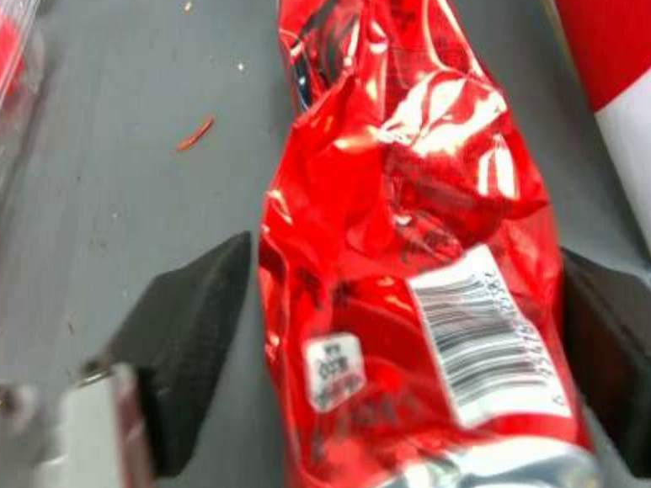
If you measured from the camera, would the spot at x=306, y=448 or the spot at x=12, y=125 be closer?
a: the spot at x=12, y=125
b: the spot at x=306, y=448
b
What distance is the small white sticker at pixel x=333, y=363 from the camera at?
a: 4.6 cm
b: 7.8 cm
b
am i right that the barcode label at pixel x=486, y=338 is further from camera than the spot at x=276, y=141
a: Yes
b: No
b
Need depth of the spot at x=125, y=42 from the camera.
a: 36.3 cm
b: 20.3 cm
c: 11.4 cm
b
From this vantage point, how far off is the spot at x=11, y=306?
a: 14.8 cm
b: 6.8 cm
a
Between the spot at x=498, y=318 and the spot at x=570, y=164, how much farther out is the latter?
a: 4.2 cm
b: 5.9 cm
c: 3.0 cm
b
